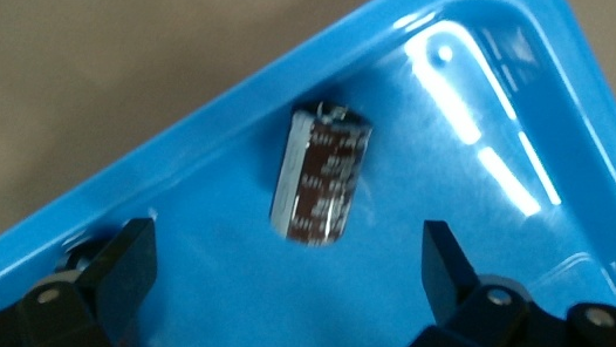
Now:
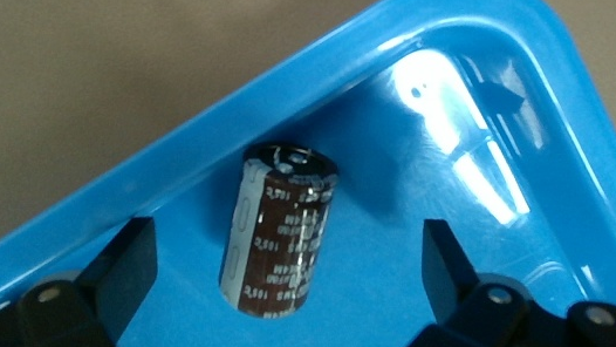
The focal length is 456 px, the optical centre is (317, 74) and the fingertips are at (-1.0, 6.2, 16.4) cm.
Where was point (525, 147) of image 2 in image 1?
[543, 127]
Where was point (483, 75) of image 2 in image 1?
[498, 46]
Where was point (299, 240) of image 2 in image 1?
[339, 179]
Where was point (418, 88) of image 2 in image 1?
[441, 57]
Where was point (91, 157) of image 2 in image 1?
[160, 115]
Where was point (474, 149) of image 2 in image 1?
[497, 123]
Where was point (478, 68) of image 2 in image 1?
[493, 39]
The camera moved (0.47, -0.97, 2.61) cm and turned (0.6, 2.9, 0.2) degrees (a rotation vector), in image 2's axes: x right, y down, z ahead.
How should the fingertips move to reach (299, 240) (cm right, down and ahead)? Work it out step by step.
In image 1: (339, 179)
Lens distortion: small
Corrected for the turn = (339, 179) rotated by (-0.6, -2.9, -0.2) degrees = (316, 184)
Disparity in y = 184 − 240 = -56 px
Pixels from centre = 184 − 74 = 110 px
Depth = (focal length × move down − pixels from centre × move ahead) / disparity = (456 × (-0.97) − 110 × 2.61) / (-56) = (-442.32 − 287.1) / (-56) = -729.42 / (-56) = 13.0 cm
Right of the camera = (x − centre x) × depth / focal length = (299 − 317) × 13.0 / 456 = -0.5 cm
Down from the camera = (y − centre y) × depth / focal length = (240 − 74) × 13.0 / 456 = 4.7 cm
Offset = (right, down, depth) − fingertips = (-0.5, 4.7, 13.0) − (-1.0, 6.2, 16.4) = (0.5, -1.5, -3.4) cm
Would closing now pinch that exact spot? maybe
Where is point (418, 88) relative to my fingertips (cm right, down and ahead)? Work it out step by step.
In image 1: (441, 57)
Lens distortion: small
Corrected for the turn = (441, 57) rotated by (-0.6, -2.9, -0.2) degrees = (416, 62)
Disparity in y = 62 − 88 = -26 px
Pixels from centre = 62 − 74 = -12 px
Depth = (focal length × move down − pixels from centre × move ahead) / disparity = (456 × (-0.97) − (-12) × 2.61) / (-26) = (-442.32 − (-31.32)) / (-26) = -411 / (-26) = 15.8 cm
Right of the camera = (x − centre x) × depth / focal length = (418 − 317) × 15.8 / 456 = 3.5 cm
Down from the camera = (y − centre y) × depth / focal length = (88 − 74) × 15.8 / 456 = 0.5 cm
Offset = (right, down, depth) − fingertips = (3.5, 0.5, 15.8) − (-1.0, 6.2, 16.4) = (4.5, -5.7, -0.6) cm
Would closing now pinch that exact spot? no
